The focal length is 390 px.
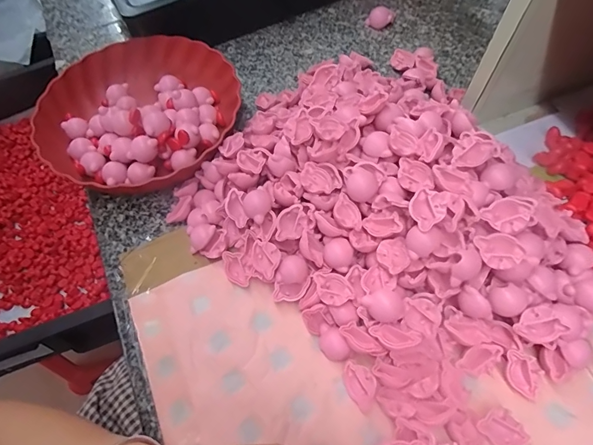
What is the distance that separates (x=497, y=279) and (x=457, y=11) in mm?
446

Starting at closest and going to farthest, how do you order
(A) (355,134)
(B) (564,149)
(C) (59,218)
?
(A) (355,134) → (B) (564,149) → (C) (59,218)

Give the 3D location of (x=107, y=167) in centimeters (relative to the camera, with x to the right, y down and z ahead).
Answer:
(-21.2, -6.2, 42.4)

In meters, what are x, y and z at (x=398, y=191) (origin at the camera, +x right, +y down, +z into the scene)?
(0.091, -0.028, 0.364)

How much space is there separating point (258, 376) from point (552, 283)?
0.254 meters

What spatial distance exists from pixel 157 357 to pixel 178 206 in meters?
0.153

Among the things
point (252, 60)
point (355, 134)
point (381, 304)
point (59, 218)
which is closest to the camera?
point (381, 304)

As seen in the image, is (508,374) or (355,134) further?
(355,134)

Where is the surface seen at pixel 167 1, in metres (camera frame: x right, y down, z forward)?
(-0.171, -0.292, 0.510)

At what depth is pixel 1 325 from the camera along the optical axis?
0.595 meters

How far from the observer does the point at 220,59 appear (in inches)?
19.05

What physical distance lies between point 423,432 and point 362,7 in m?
0.572

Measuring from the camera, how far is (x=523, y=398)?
329mm

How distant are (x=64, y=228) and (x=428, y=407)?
2.155 ft

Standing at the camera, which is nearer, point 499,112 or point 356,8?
point 499,112

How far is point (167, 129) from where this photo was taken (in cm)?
42.2

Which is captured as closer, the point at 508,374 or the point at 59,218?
the point at 508,374

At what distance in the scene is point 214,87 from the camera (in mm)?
502

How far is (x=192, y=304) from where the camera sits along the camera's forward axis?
366 mm

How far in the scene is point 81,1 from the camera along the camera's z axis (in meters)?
0.623

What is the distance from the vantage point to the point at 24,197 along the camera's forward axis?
2.302 ft

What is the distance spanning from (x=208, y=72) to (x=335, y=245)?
0.297 meters

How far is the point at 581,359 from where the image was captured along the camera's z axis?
0.330 m
